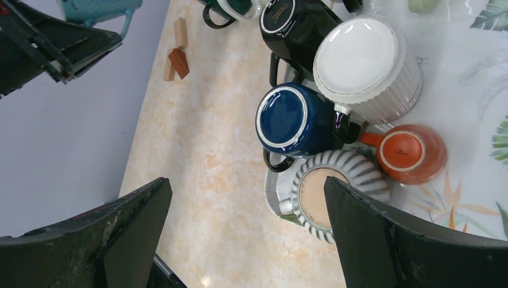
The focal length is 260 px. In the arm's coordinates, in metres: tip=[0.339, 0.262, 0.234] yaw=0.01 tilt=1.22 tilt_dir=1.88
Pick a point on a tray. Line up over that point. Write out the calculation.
Tray: pixel (457, 42)
Spot straight below the gripper: (360, 196)
Error right in the picture ≈ 0.119 m
Error up in the picture ≈ 0.155 m
Picture right, in the arm's axes = (cos(yaw), sin(yaw)) = (cos(0.01), sin(0.01)) = (1.000, 0.010)
Picture up, in the arm's axes = (-sin(yaw), cos(yaw)) = (-0.010, 1.000)
Move = error right * picture right + error up * picture up = 0.119 * (1.000, 0.010) + 0.155 * (-0.010, 1.000) = (0.117, 0.156) m
Target = tip + move = (0.339, 0.262) + (0.117, 0.156) = (0.456, 0.418) m
Distance to move = sqrt(0.117^2 + 0.156^2) = 0.195 m
Already lined up (within 0.02 m)? 0.195 >= 0.02, so no
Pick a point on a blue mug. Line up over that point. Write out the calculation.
Blue mug: pixel (295, 110)
Spot straight below the gripper: (360, 196)
Error right in the picture ≈ -0.032 m
Error up in the picture ≈ 0.089 m
Picture right, in the arm's axes = (cos(yaw), sin(yaw)) = (cos(0.01), sin(0.01)) = (1.000, 0.010)
Picture up, in the arm's axes = (-sin(yaw), cos(yaw)) = (-0.010, 1.000)
Move = error right * picture right + error up * picture up = -0.032 * (1.000, 0.010) + 0.089 * (-0.010, 1.000) = (-0.033, 0.089) m
Target = tip + move = (0.339, 0.262) + (-0.033, 0.089) = (0.306, 0.351) m
Distance to move = sqrt((-0.033)^2 + 0.089^2) = 0.095 m
Already lined up (within 0.02 m)? 0.095 >= 0.02, so no
